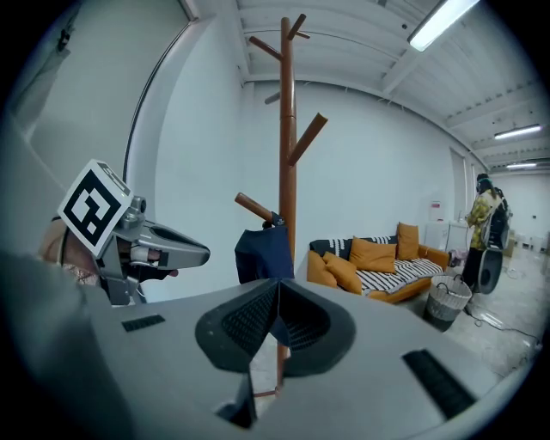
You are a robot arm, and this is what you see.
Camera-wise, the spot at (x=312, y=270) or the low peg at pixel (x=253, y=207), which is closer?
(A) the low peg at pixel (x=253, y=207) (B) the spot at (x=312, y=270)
A
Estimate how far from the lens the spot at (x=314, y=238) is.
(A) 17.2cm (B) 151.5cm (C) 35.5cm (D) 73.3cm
B
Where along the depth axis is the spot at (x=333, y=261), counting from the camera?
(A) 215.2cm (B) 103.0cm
B
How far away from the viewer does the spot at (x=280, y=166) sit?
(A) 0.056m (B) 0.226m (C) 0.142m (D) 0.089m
B
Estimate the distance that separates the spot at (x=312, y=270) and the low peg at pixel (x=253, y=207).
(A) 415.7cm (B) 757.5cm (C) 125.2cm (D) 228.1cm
C
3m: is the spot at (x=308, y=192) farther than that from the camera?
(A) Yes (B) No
B
